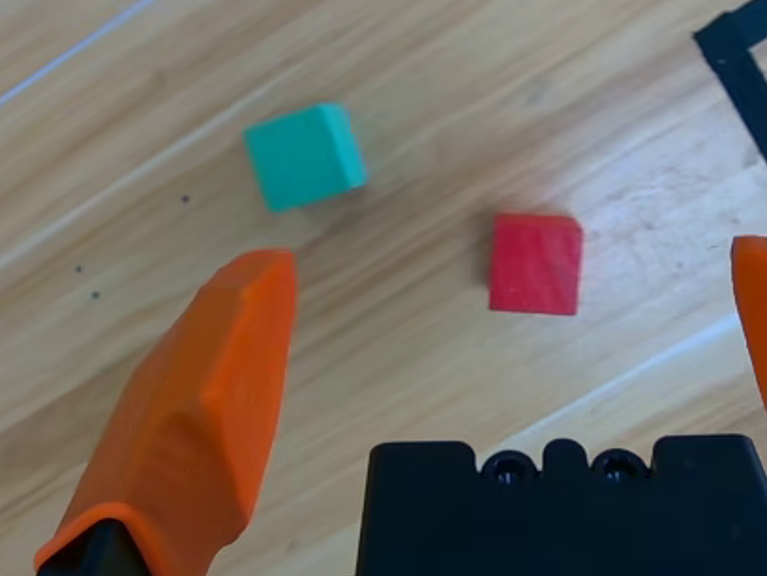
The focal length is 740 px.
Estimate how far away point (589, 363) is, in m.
0.38
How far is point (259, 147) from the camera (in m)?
0.33
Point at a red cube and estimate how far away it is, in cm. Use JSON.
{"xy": [537, 263], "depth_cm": 33.0}
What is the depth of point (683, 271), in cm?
36.7
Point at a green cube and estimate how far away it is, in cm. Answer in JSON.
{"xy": [304, 156], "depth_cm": 32.6}
